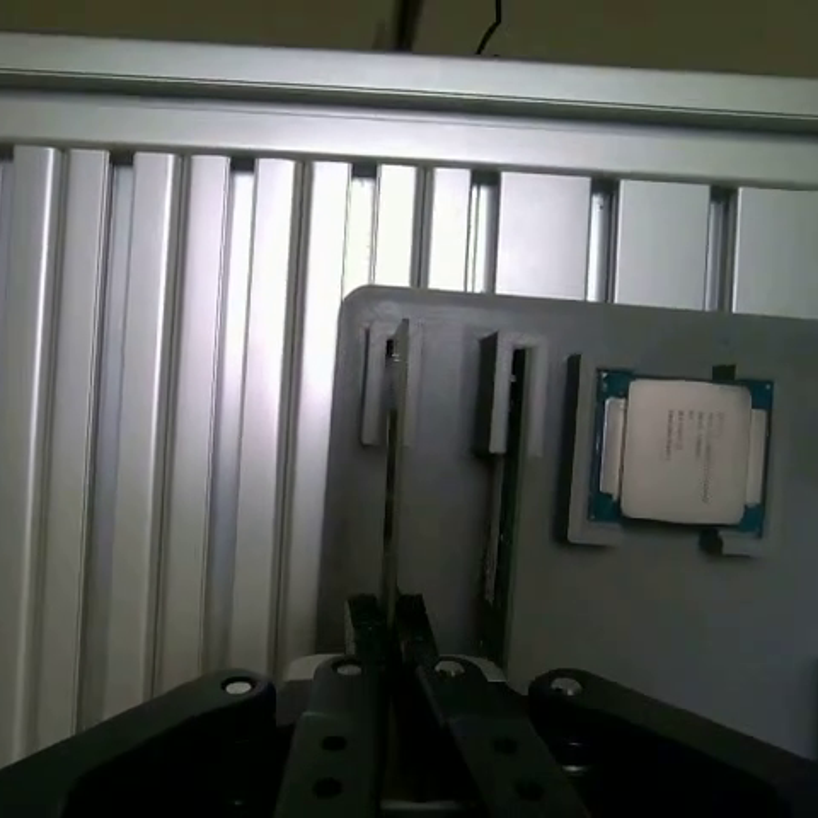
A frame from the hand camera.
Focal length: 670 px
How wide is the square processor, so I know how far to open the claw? 2.0 inches wide.
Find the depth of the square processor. Close to 7.8 inches.
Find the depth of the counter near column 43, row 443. Close to 8.6 inches.
